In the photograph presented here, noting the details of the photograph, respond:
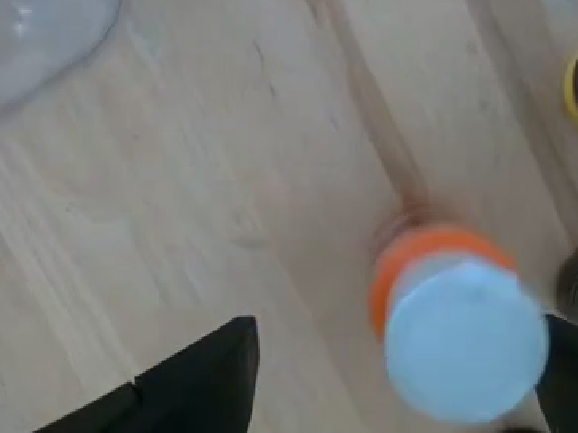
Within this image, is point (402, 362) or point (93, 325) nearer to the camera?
point (402, 362)

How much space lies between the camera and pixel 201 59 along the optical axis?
183 millimetres

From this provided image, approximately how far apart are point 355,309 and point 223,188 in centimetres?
6.4

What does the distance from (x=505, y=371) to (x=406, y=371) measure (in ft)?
0.054

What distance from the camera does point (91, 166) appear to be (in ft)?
0.633

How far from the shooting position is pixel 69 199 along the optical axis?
195 millimetres

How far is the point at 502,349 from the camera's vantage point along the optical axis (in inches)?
3.18

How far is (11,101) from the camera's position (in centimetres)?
19.5

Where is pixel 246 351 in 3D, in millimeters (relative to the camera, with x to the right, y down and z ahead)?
(-8, 25, 96)

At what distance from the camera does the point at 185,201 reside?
189mm

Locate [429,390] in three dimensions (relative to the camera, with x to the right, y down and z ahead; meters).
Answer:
(0.023, 0.029, 0.083)

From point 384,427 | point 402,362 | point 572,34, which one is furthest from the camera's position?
point 384,427

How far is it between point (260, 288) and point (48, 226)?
3.19 inches

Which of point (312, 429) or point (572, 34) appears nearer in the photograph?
point (572, 34)

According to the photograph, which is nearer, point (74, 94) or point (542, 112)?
point (542, 112)

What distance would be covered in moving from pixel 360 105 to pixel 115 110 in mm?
86

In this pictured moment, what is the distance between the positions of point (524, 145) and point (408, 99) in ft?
0.140

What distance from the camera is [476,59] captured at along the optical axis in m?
0.169

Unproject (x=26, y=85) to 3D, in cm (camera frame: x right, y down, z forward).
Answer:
(-9.2, -4.6, 19.4)

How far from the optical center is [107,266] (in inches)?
7.71

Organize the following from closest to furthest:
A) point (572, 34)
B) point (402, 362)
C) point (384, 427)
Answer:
point (402, 362)
point (572, 34)
point (384, 427)

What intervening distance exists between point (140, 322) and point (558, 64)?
17.3 centimetres

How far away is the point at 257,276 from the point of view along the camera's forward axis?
18.8 cm
